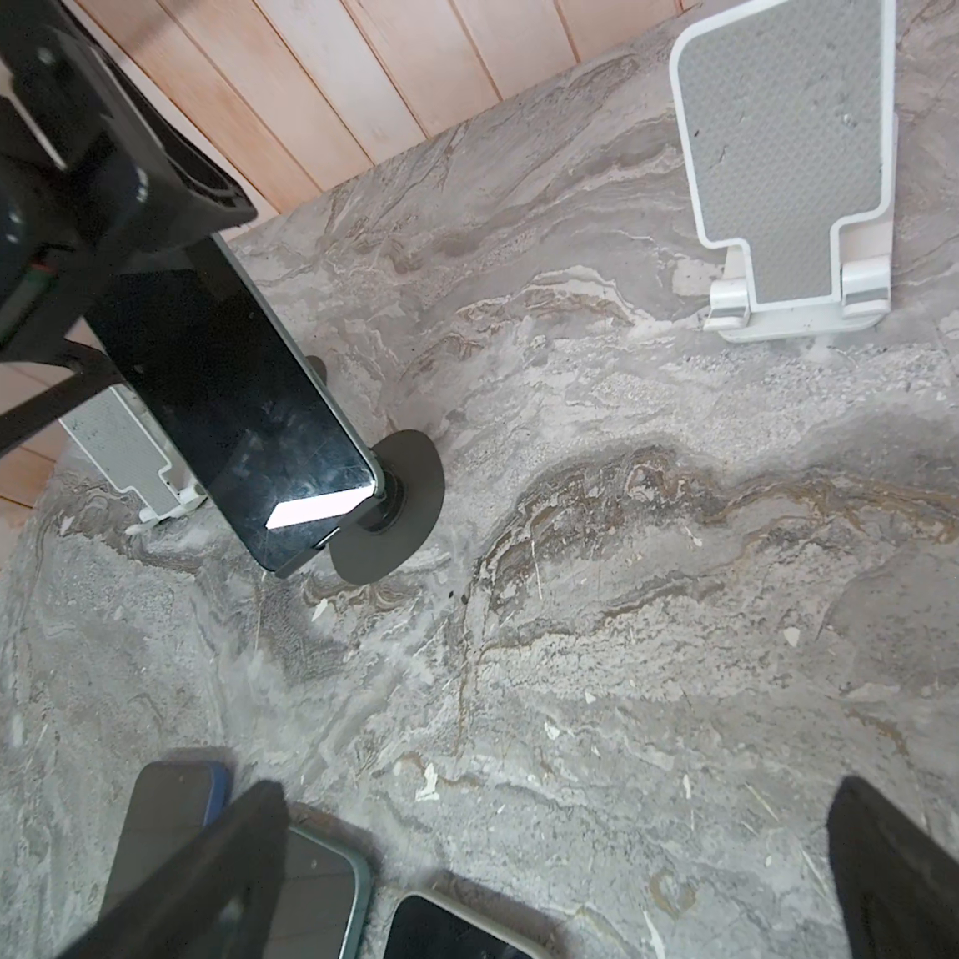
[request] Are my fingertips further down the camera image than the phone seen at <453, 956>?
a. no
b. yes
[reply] a
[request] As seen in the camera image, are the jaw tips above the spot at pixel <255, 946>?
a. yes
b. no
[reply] a
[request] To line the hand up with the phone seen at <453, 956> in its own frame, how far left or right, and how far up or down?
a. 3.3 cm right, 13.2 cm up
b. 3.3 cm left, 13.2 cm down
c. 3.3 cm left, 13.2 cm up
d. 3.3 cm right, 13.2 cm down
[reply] b
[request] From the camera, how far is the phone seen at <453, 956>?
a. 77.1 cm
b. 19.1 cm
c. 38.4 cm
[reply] b
